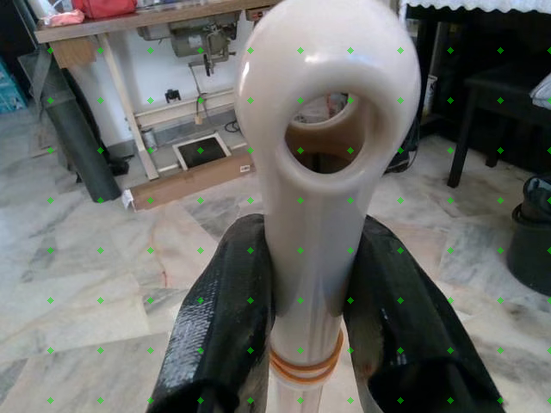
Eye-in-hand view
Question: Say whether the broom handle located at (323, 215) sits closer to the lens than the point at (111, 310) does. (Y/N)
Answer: Y.

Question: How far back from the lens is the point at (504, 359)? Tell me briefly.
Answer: Roughly 853 millimeters.

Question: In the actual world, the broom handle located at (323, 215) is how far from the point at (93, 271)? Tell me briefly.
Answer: Best guess: 1339 millimeters.

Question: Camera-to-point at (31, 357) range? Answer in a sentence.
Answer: The camera is 971 millimeters from the point at (31, 357).

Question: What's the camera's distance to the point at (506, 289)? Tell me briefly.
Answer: Maybe 1007 millimeters.

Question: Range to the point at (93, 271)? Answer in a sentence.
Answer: I'd say 1212 millimeters.

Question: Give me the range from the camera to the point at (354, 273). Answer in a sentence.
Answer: Its depth is about 78 millimeters.

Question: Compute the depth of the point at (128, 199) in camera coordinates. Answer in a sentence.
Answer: The point at (128, 199) sits about 1434 millimeters away.

